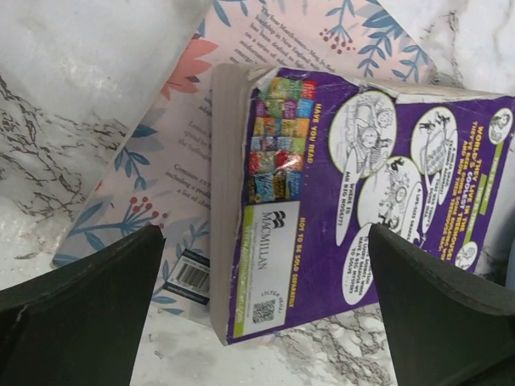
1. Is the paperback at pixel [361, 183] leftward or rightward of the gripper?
right
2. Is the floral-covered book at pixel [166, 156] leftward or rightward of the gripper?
left
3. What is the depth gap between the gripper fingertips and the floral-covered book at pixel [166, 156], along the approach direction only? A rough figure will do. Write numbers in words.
forty millimetres
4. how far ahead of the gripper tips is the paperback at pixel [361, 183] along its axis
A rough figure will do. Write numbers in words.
thirty-eight millimetres
